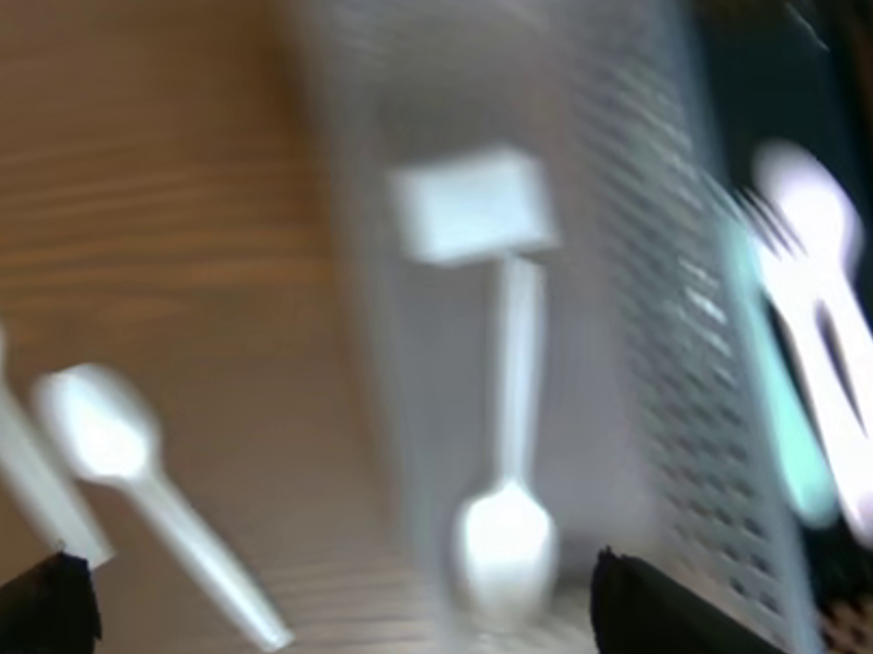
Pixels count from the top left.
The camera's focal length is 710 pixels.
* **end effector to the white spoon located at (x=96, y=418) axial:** 8.6 inches.
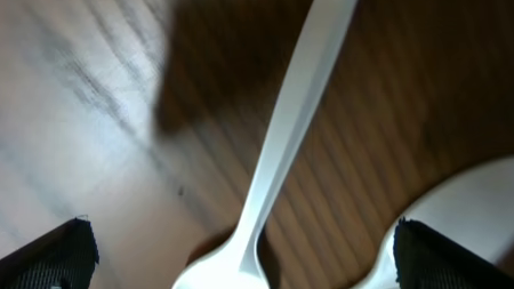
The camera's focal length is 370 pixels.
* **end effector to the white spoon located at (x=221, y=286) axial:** 1.0 inches.
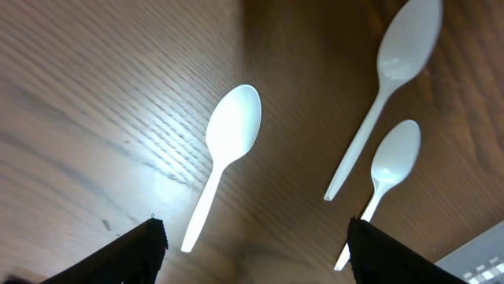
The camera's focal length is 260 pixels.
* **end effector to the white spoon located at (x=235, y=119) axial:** 4.3 inches.
